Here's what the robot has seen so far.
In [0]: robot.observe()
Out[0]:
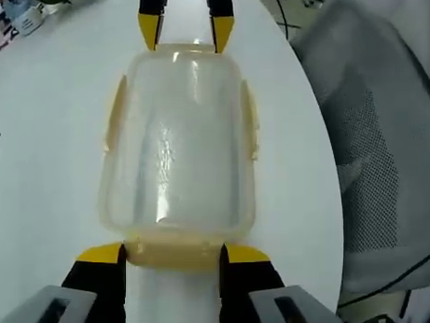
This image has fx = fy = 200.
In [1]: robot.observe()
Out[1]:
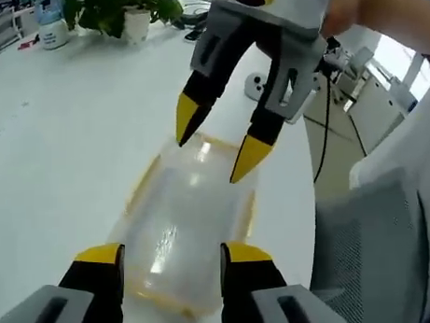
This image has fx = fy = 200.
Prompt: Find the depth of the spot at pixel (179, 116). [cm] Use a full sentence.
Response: The distance between the camera and the spot at pixel (179, 116) comes out to 17.2 cm.

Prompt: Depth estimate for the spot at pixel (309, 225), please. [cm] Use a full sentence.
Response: The camera is separated from the spot at pixel (309, 225) by 27.9 cm.

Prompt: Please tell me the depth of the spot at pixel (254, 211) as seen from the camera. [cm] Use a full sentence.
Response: From where the picture was taken, the spot at pixel (254, 211) is about 27.0 cm away.

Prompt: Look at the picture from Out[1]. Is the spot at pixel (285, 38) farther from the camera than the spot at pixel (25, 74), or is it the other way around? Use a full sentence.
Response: Between the spot at pixel (285, 38) and the spot at pixel (25, 74), the one lying at greater depth is the spot at pixel (25, 74).

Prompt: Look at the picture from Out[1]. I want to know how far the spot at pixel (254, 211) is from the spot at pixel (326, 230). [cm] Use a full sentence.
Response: Between the spot at pixel (254, 211) and the spot at pixel (326, 230), the distance is 14.3 cm.

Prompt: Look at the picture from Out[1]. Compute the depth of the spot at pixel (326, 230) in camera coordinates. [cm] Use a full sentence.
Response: Looking through the camera, the spot at pixel (326, 230) is about 28.1 cm away.

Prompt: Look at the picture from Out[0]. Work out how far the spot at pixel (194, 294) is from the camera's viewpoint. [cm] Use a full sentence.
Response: The spot at pixel (194, 294) appears at a camera distance of 17.2 cm.

